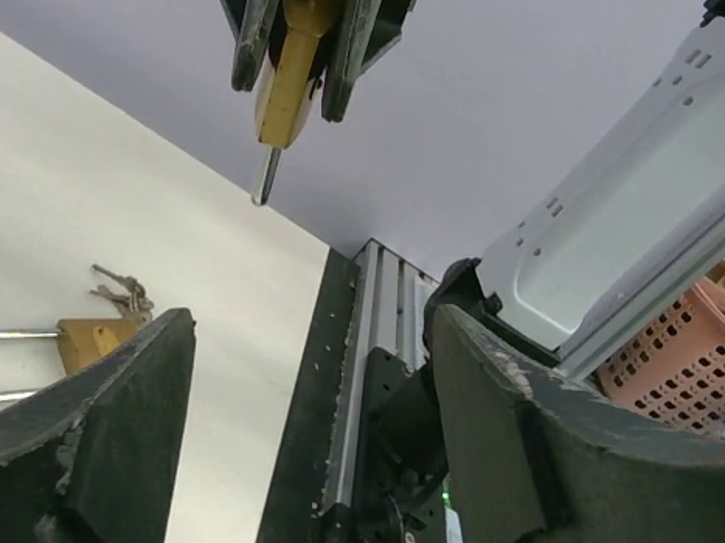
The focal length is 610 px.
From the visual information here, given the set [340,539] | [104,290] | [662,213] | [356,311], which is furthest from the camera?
[356,311]

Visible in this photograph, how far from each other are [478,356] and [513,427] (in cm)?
2.1

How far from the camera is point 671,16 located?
1.918ft

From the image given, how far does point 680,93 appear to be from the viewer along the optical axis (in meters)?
0.313

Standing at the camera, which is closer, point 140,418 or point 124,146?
point 140,418

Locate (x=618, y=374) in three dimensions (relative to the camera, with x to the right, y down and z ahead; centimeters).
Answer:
(31.7, 12.8, 78.0)

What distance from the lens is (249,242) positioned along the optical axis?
21.73 inches

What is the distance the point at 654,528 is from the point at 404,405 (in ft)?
1.234

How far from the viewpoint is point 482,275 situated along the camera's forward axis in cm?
38.9

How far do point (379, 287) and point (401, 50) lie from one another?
247 mm

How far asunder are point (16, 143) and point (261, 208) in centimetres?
24.0

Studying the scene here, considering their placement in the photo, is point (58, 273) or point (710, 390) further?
point (710, 390)

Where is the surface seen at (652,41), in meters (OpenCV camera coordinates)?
(0.283, -0.225, 0.597)

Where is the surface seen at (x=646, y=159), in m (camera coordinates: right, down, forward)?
(0.146, -0.058, 0.319)

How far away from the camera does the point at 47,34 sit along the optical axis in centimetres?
62.9

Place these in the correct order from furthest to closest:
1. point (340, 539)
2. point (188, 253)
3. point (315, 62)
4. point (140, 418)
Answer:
1. point (188, 253)
2. point (340, 539)
3. point (315, 62)
4. point (140, 418)

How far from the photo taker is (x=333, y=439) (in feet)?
1.483

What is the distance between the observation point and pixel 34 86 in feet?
1.714

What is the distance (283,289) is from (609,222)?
0.286 meters

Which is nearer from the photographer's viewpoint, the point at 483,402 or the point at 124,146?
the point at 483,402

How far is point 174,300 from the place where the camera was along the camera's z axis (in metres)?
0.431

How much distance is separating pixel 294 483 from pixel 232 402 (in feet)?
0.215

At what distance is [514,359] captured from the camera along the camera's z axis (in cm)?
11.1
